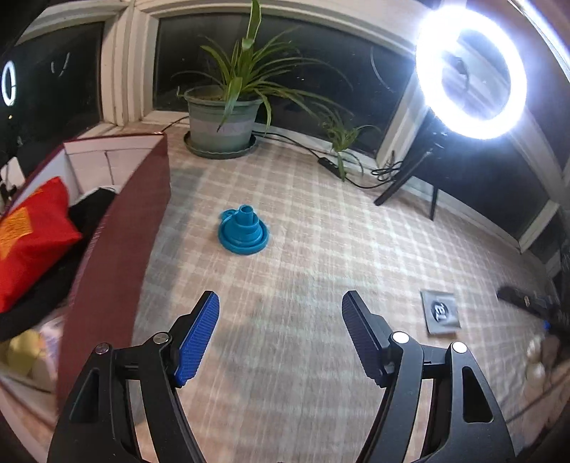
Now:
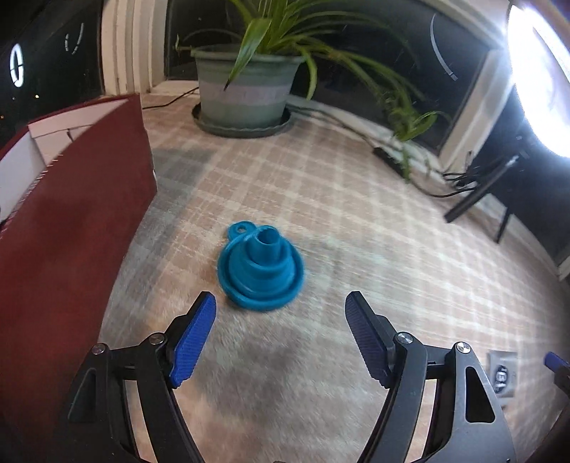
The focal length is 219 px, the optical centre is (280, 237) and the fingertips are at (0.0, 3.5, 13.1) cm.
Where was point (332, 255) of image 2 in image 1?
[285, 225]
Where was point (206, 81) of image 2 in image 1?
[196, 119]
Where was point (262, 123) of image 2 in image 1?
[235, 147]
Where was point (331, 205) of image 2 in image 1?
[284, 198]
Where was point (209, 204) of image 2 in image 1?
[207, 201]
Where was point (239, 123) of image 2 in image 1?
[220, 148]
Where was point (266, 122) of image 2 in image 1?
[238, 147]
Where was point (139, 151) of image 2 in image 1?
[164, 169]
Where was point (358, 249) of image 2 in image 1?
[302, 222]
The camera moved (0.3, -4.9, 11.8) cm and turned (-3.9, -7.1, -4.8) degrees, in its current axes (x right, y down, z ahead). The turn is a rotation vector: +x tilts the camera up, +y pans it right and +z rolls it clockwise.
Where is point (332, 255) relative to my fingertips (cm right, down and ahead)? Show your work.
Match in image 1: (285, 225)
Lens distortion: small
With the camera's turn undone = (285, 225) rotated by (3.9, 7.1, 4.8) degrees = (314, 211)
Shift in y = 211 - 255 = -44 px
Pixels from centre = 211 - 237 = -26 px
Depth = (focal length * move down - pixels from centre * move ahead) / shift = (219 * (-4.9) - (-26) * 11.8) / (-44) = (-1073.1 - (-306.8)) / (-44) = -766.3 / (-44) = 17.4 cm
Right of the camera = (x - centre x) * depth / focal length = (332 - 280) * 17.4 / 219 = 4.1 cm
Down from the camera = (y - centre y) * depth / focal length = (255 - 237) * 17.4 / 219 = 1.4 cm
From the fingertips = (right, down, depth) - fingertips = (4.1, 1.4, 17.4) - (0.0, 3.5, 13.1) = (4.1, -2.1, 4.3) cm
Between the fingers? no
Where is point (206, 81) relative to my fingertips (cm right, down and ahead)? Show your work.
Match in image 1: (196, 119)
Lens distortion: significant, but it mostly cancels in the depth
With the camera's turn undone = (196, 119) rotated by (3.9, 7.1, 4.8) degrees = (234, 98)
Shift in x = 234 - 206 = 28 px
Pixels from centre = 234 - 280 = -46 px
Depth = (focal length * move right - pixels from centre * move ahead) / shift = (219 * 0.3 - (-46) * 11.8) / 28 = (65.7 - (-542.8)) / 28 = 608.5 / 28 = 21.7 cm
Right of the camera ≈ -9.6 cm
Down from the camera ≈ -20.0 cm
From the fingertips = (right, down, depth) - fingertips = (-9.6, -20.0, 21.7) - (0.0, 3.5, 13.1) = (-9.6, -23.5, 8.6) cm
Between the fingers? no
